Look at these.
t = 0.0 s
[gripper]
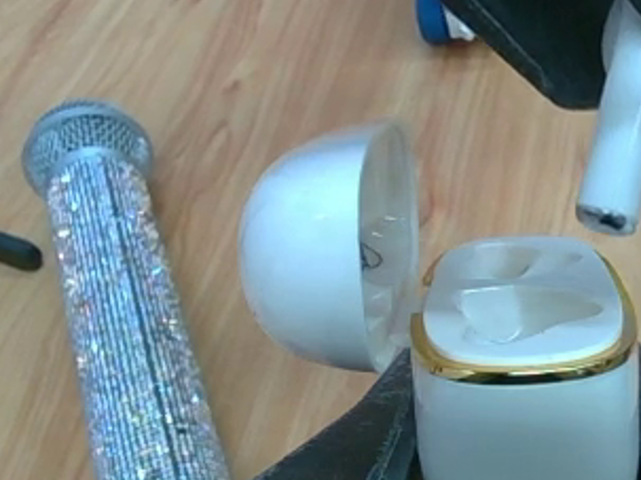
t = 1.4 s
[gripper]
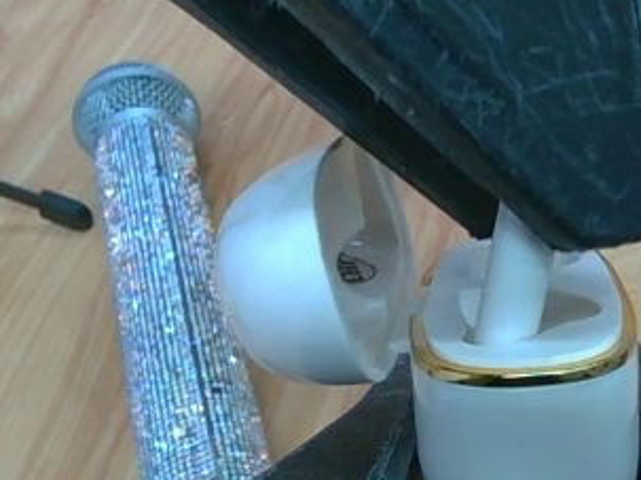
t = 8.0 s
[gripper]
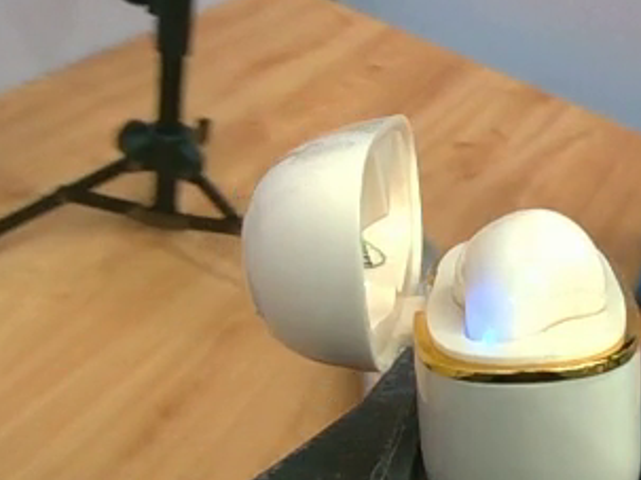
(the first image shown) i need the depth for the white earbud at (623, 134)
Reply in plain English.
Looks like 0.077 m.

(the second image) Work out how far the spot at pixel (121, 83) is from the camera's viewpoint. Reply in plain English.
Roughly 0.412 m.

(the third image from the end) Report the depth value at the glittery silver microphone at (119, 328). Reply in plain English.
Its depth is about 0.339 m.

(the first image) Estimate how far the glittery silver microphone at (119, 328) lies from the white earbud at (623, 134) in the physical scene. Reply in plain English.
Around 0.280 m, point to point.

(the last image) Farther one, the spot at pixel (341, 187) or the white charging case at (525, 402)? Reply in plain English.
The spot at pixel (341, 187) is more distant.

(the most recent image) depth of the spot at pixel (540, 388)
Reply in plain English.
Approximately 0.077 m.

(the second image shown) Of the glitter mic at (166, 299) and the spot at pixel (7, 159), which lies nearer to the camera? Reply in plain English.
The glitter mic at (166, 299) sits closer.

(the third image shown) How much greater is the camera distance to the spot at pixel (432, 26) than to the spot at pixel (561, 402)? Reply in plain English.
About 0.820 m.

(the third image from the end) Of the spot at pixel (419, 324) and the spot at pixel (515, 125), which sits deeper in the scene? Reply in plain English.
Looks like the spot at pixel (515, 125).

